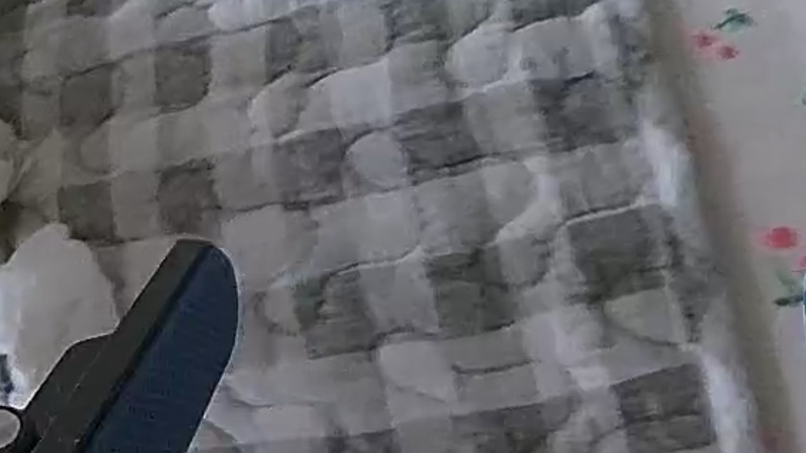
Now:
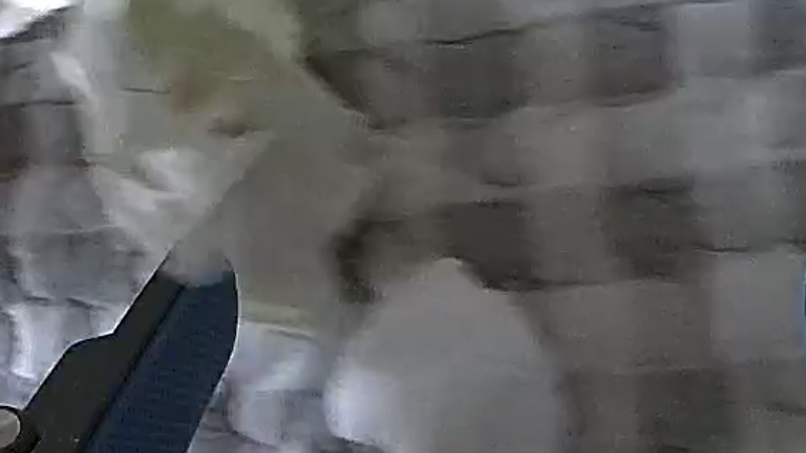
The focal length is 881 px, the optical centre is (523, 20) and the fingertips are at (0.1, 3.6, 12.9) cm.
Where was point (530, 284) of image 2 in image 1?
[112, 240]
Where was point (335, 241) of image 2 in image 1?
out of view
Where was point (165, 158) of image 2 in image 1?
out of view
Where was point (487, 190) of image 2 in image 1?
[87, 176]
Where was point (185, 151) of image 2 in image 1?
out of view
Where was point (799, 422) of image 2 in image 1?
[287, 340]
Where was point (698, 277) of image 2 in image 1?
[214, 230]
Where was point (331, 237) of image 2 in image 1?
out of view
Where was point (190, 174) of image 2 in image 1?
out of view
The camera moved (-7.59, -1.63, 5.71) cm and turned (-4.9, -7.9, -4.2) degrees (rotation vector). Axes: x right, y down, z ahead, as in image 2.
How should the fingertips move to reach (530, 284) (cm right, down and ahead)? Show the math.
Same point in image 1: (112, 240)
Lens distortion: too large to triangulate
Depth by eye ≈ 14.9 cm
Right of the camera = (x - centre x) · depth / focal length = (530 - 523) · 14.9 / 881 = 0.1 cm
Down from the camera = (y - centre y) · depth / focal length = (284 - 20) · 14.9 / 881 = 4.5 cm
From the fingertips = (right, down, depth) - fingertips = (0.1, 4.5, 14.9) - (0.1, 3.6, 12.9) = (0.0, 0.9, 2.0) cm
Between the fingers? no
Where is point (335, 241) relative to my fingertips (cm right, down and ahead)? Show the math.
Same point in image 1: out of view, so can't triangulate
Depth by eye ≈ 14.4 cm
Right of the camera ≈ -3.2 cm
Down from the camera ≈ 3.8 cm
From the fingertips = (right, down, depth) - fingertips = (-3.2, 3.8, 14.4) - (0.1, 3.6, 12.9) = (-3.3, 0.2, 1.5) cm
Between the fingers? maybe
